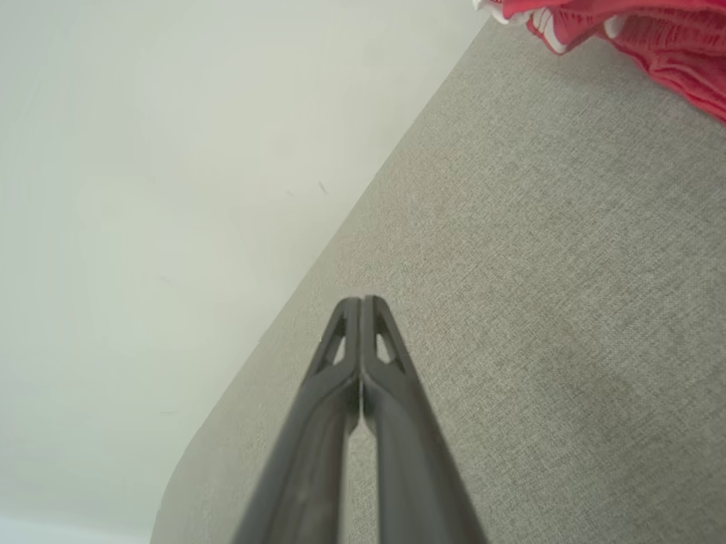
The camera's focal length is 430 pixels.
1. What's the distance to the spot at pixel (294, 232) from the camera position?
25.9 in
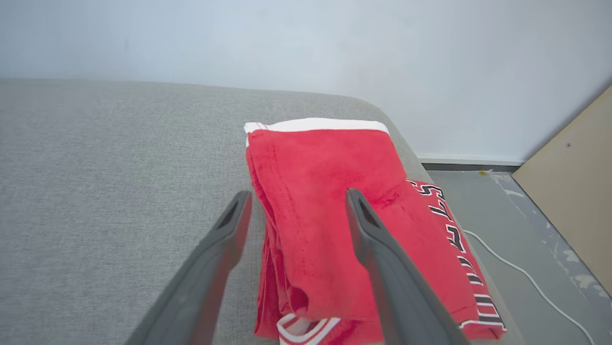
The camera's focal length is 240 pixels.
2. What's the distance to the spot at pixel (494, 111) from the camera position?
27.2 in
